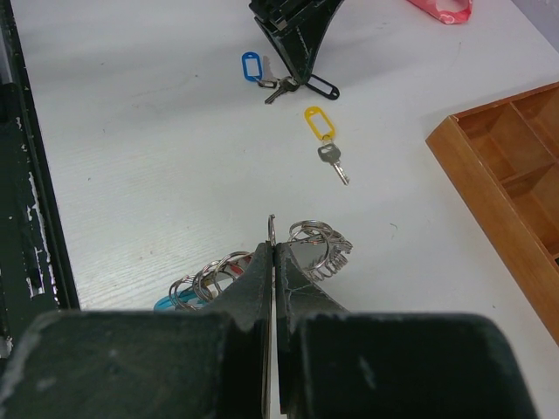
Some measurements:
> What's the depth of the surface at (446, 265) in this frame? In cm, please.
34.9cm or so.
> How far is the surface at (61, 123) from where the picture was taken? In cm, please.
Somewhere near 35.7cm.
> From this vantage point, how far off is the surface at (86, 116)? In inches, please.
Looks like 14.3in.
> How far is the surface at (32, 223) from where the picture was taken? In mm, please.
Approximately 311mm.
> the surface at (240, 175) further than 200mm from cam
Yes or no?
yes
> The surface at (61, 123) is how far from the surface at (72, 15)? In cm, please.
Approximately 16.1cm.
